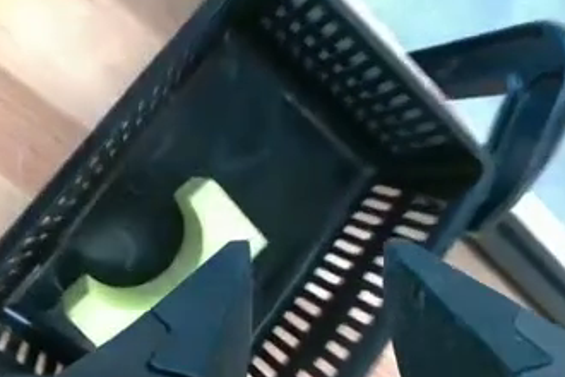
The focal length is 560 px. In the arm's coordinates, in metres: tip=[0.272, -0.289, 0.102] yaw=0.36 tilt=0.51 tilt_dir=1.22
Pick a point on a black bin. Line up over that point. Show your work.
Black bin: pixel (278, 105)
Going straight down, the gripper lands at: (218, 228)
Error right in the picture: about 0.029 m
Error up in the picture: about 0.046 m
Picture right, in the arm's axes = (cos(yaw), sin(yaw)) = (cos(0.36), sin(0.36)) = (0.936, 0.352)
Picture up, in the arm's axes = (-sin(yaw), cos(yaw)) = (-0.352, 0.936)
Move = error right * picture right + error up * picture up = 0.029 * (0.936, 0.352) + 0.046 * (-0.352, 0.936) = (0.011, 0.053) m
Goal = tip + move = (0.272, -0.289) + (0.011, 0.053) = (0.283, -0.236) m
Distance to move = sqrt(0.011^2 + 0.053^2) = 0.054 m
Lined up to begin with (within 0.02 m)? 0.054 >= 0.02, so no
